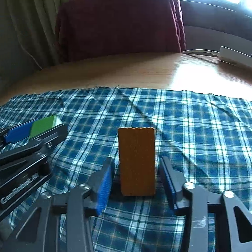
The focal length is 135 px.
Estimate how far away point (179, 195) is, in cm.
7.0
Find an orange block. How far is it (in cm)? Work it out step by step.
Location: (137, 162)
Endpoints: (119, 162), (155, 162)
Size in the image = 155 − 119 = 36 px
True size ≈ 2.9 cm
Distance = focal length × true size / size in the image = 135 × 2.9 / 36 = 10.9 cm
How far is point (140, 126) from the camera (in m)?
0.161
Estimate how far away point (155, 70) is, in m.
0.254
